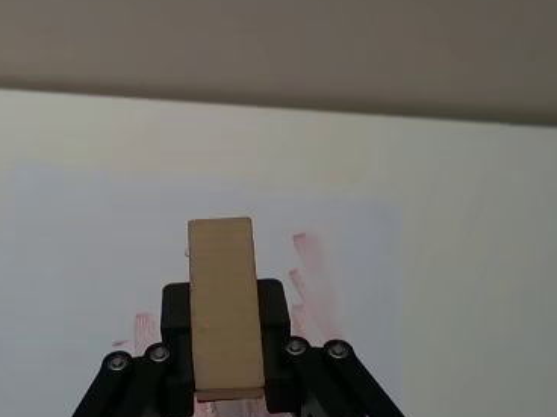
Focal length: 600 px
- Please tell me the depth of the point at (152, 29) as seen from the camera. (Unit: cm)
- Around 31.2 cm.
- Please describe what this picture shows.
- The picture shows a black gripper and a tan rectangular block in front of a pale surface bearing reddish smudges, with a grey-brown area at the top.
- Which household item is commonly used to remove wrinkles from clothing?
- A clothes iron
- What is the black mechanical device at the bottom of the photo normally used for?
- It is normally used for grasping and holding objects.
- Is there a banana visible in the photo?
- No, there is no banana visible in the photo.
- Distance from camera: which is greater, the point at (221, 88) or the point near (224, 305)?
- the point at (221, 88)
